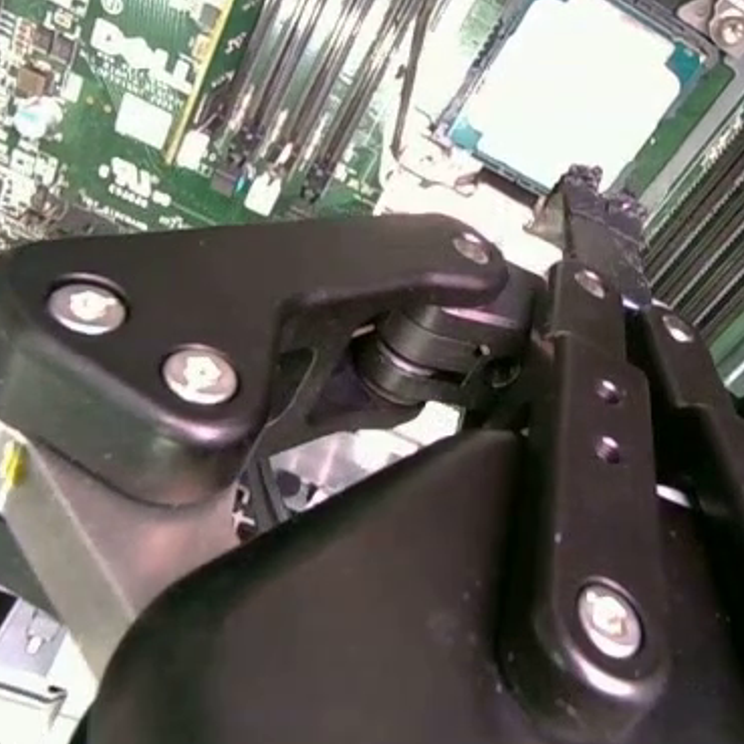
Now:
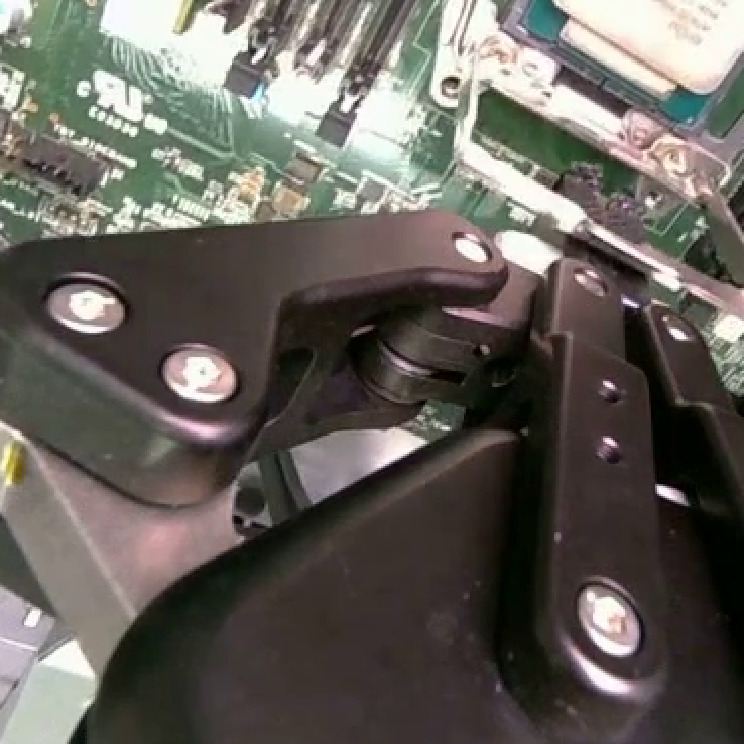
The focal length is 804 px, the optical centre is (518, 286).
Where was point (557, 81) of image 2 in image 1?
[478, 178]
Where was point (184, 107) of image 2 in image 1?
[183, 187]
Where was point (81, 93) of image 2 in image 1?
[102, 174]
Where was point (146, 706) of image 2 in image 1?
on the gripper
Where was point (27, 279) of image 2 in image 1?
on the gripper
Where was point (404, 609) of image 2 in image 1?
on the gripper
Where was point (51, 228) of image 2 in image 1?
hidden
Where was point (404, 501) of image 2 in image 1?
on the gripper
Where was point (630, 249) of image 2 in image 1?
hidden
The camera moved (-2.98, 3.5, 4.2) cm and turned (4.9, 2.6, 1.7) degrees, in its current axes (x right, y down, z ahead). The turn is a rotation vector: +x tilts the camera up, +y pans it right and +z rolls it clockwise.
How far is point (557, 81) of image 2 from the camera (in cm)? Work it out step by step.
Match in image 1: (478, 178)
Lens distortion: small
With the camera's turn undone = (478, 178) rotated by (-4.9, -2.6, -1.7) degrees = (440, 249)
Disparity in y = 249 - 81 = 168 px
Pixels from centre = 249 - 286 = -37 px
Depth = (focal length * move down - pixels from centre * move ahead) / disparity = (804 * 3.5 - (-37) * 4.2) / 168 = (2814 - (-155.4)) / 168 = 2969.4 / 168 = 17.7 cm
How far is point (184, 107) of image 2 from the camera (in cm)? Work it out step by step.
Match in image 1: (183, 187)
Lens distortion: small
With the camera's turn undone = (183, 187) rotated by (-4.9, -2.6, -1.7) degrees = (140, 266)
Disparity in y = 266 - 107 = 159 px
Pixels from centre = 266 - 286 = -20 px
Depth = (focal length * move down - pixels from centre * move ahead) / disparity = (804 * 3.5 - (-20) * 4.2) / 159 = (2814 - (-84)) / 159 = 2898 / 159 = 18.2 cm
